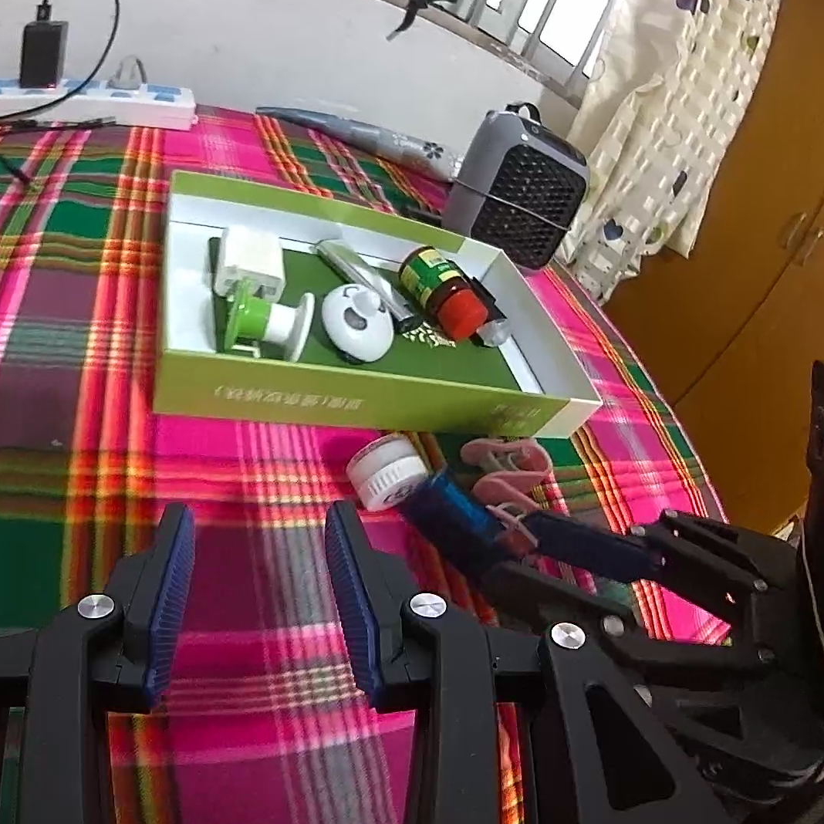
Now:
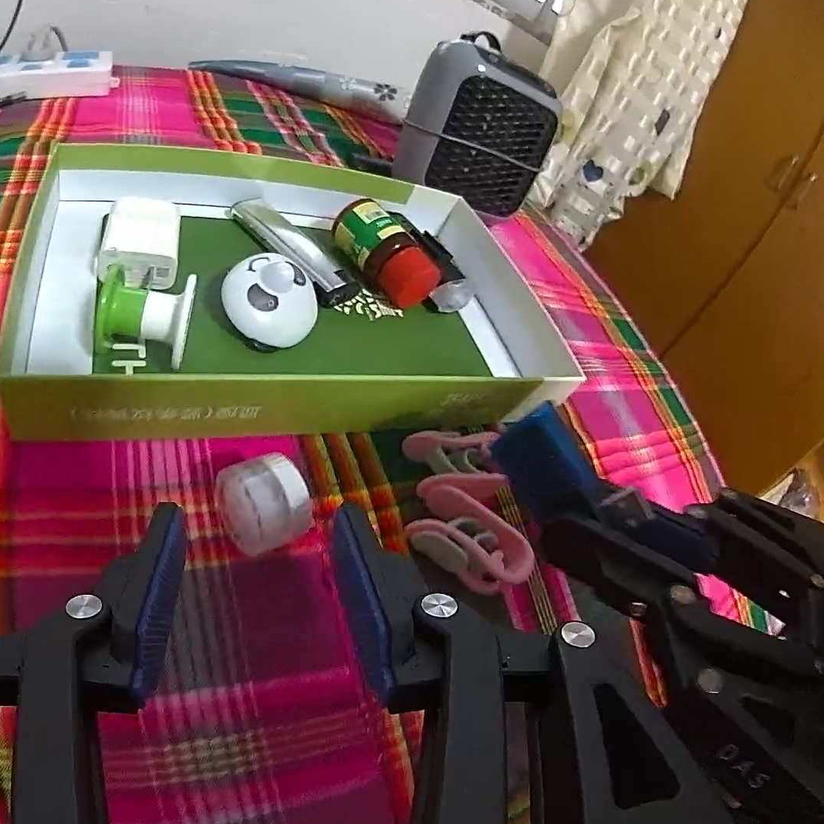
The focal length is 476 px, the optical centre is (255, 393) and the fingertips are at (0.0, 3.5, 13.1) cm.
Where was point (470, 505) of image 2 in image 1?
[513, 494]
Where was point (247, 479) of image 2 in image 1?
[378, 448]
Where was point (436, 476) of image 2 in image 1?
[486, 474]
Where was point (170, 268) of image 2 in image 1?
[278, 288]
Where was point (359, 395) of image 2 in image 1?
[436, 399]
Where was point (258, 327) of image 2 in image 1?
[350, 342]
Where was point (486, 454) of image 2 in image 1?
[525, 457]
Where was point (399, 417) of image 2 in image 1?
[460, 423]
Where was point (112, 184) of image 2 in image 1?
[217, 213]
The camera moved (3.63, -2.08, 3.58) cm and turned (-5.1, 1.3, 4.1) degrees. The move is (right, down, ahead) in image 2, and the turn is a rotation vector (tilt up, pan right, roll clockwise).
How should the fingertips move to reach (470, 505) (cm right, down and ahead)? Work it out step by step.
Match in image 1: (513, 494)
Lens distortion: noticeable, but triangulation still works here
With the camera's turn undone = (513, 494) rotated by (5.1, -1.3, -4.1) degrees = (501, 432)
Disparity in y = 432 - 505 = -73 px
Pixels from centre = 432 - 393 = 39 px
Depth = (focal length × move down - pixels from centre × move ahead) / disparity = (476 × (-2.08) - 39 × 3.58) / (-73) = (-990.08 - 139.62) / (-73) = -1129.7 / (-73) = 15.5 cm
Right of the camera ≈ 7.7 cm
Down from the camera ≈ 4.0 cm
From the fingertips = (right, down, depth) - fingertips = (7.7, 4.0, 15.5) - (0.0, 3.5, 13.1) = (7.7, 0.5, 2.4) cm
Would closing now pinch that exact spot? no
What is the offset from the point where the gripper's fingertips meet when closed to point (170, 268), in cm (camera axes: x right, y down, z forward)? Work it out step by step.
Match in image 1: (278, 288)
Lens distortion: small
With the camera's turn undone = (278, 288) rotated by (5.1, -1.3, -4.1) degrees = (258, 242)
Disparity in x = 258 - 170 = 88 px
Pixels from centre = 258 - 255 = 3 px
Depth = (focal length × move right - pixels from centre × move ahead) / disparity = (476 × 3.63 - 3 × 3.58) / 88 = (1727.88 - 10.74) / 88 = 1717.14 / 88 = 19.5 cm
Right of the camera ≈ -3.6 cm
Down from the camera ≈ -5.3 cm
From the fingertips = (right, down, depth) - fingertips = (-3.6, -5.3, 19.5) - (0.0, 3.5, 13.1) = (-3.6, -8.8, 6.4) cm
Would closing now pinch that exact spot? no
